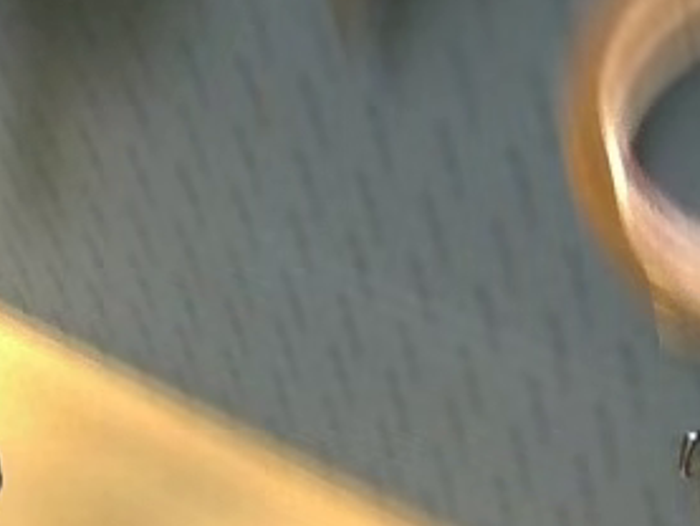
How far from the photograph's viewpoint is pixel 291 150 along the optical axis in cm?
32.7

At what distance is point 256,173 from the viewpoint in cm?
33.9

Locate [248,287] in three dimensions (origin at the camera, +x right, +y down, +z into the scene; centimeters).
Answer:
(-3.7, 0.9, 36.5)

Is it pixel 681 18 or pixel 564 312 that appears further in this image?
pixel 564 312

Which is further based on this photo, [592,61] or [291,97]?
[291,97]

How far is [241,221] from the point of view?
0.35 meters

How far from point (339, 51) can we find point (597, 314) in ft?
0.35

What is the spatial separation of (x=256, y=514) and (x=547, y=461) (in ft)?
0.35

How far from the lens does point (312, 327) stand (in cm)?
36.0

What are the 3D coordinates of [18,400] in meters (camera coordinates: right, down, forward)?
(-0.137, 0.057, 0.400)

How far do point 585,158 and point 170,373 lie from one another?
0.21 meters

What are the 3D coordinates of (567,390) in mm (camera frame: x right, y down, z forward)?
(68, 41, 318)

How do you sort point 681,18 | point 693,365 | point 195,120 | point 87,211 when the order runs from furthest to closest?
point 87,211 > point 195,120 > point 693,365 > point 681,18

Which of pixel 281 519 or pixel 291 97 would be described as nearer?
pixel 291 97

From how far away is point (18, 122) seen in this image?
1.270ft

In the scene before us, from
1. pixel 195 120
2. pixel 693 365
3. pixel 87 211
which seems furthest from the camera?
pixel 87 211

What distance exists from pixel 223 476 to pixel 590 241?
0.554ft

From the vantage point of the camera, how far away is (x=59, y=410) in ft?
1.30

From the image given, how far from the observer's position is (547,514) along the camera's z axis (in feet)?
1.14

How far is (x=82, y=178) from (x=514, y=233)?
174mm

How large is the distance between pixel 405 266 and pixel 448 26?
0.08m

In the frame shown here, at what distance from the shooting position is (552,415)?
1.070 ft

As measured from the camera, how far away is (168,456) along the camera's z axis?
1.254ft
